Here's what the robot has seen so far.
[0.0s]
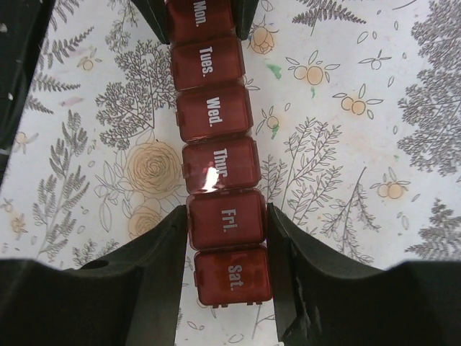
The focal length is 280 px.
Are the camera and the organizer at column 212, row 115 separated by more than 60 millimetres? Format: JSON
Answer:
{"value": true}
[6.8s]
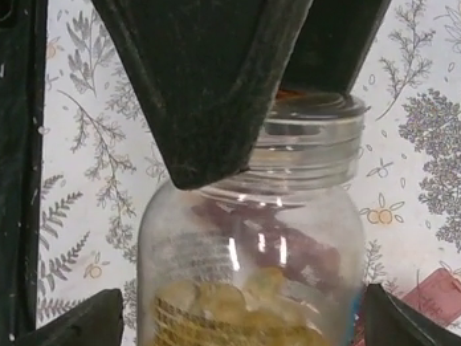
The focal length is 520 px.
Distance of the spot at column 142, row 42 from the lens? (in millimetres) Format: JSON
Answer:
{"value_mm": 84}
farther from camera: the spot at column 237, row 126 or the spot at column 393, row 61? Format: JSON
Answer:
{"value": "spot at column 393, row 61"}
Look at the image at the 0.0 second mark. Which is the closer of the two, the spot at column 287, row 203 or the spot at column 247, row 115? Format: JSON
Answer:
{"value": "spot at column 247, row 115"}
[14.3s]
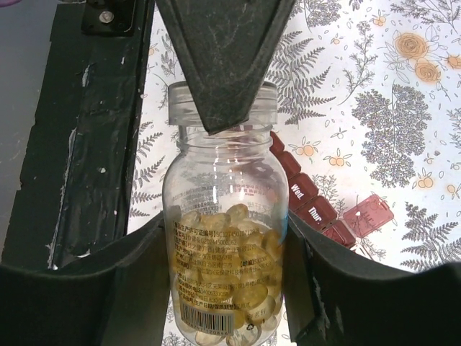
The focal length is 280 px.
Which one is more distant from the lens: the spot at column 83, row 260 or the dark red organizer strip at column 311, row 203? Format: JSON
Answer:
{"value": "dark red organizer strip at column 311, row 203"}
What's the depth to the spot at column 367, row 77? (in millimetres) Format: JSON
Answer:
{"value_mm": 342}
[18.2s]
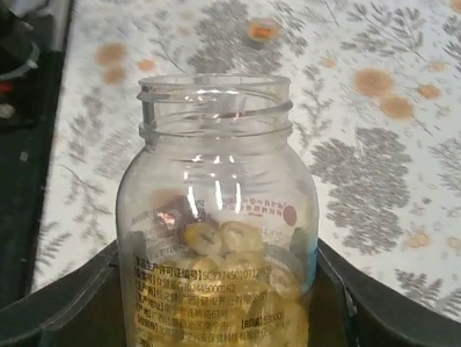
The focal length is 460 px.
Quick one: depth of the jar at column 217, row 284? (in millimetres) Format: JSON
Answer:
{"value_mm": 98}
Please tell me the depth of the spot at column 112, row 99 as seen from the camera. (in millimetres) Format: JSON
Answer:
{"value_mm": 500}
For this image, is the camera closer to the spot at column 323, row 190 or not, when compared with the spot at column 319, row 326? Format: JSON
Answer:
{"value": false}
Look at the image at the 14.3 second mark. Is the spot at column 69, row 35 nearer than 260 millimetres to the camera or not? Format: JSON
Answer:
{"value": false}
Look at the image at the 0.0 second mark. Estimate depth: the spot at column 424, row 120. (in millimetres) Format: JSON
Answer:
{"value_mm": 187}
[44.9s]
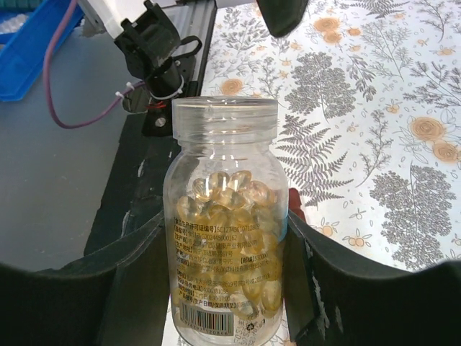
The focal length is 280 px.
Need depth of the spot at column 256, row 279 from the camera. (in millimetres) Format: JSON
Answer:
{"value_mm": 101}
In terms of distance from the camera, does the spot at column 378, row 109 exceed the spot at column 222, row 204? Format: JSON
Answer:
{"value": true}
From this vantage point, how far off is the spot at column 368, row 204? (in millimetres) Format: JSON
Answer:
{"value_mm": 340}
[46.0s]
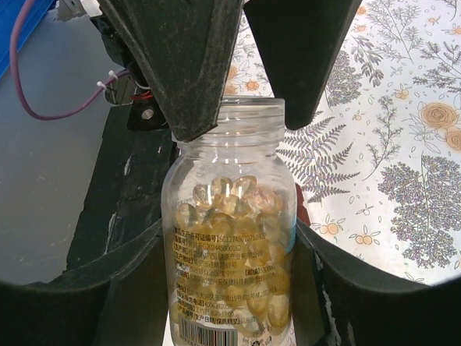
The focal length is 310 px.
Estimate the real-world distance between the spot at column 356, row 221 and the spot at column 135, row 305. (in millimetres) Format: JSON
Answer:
{"value_mm": 295}
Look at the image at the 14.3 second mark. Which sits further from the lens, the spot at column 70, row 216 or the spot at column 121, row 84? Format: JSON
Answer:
{"value": "spot at column 121, row 84"}
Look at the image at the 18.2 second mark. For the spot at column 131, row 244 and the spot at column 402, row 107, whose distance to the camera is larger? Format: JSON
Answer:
{"value": "spot at column 402, row 107"}
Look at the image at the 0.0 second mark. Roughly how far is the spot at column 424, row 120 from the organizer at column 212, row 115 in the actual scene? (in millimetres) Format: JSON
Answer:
{"value_mm": 143}
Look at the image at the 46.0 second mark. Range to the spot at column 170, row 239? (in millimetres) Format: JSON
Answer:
{"value_mm": 104}
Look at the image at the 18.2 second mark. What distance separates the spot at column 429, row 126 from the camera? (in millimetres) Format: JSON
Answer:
{"value_mm": 425}
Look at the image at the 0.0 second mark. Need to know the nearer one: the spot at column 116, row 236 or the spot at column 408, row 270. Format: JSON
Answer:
{"value": "spot at column 408, row 270"}
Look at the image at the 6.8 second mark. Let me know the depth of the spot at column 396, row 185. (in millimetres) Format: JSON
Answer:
{"value_mm": 348}
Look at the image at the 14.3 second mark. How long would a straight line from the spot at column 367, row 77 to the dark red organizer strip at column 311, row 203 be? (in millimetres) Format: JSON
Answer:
{"value_mm": 183}
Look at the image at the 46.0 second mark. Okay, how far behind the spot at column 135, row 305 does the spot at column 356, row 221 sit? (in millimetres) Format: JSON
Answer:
{"value_mm": 245}
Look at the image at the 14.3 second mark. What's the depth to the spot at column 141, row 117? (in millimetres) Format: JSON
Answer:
{"value_mm": 336}
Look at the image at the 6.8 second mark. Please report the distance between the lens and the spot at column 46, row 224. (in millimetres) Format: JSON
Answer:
{"value_mm": 349}
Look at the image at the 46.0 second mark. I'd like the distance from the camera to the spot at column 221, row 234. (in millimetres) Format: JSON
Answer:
{"value_mm": 94}
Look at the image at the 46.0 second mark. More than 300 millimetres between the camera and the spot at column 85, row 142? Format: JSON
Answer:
{"value": true}
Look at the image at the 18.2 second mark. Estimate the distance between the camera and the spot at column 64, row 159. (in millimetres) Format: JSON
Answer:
{"value_mm": 458}
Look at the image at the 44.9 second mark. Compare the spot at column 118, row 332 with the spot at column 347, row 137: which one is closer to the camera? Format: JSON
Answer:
{"value": "spot at column 118, row 332"}
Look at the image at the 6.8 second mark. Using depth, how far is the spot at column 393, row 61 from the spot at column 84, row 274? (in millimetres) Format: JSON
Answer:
{"value_mm": 264}
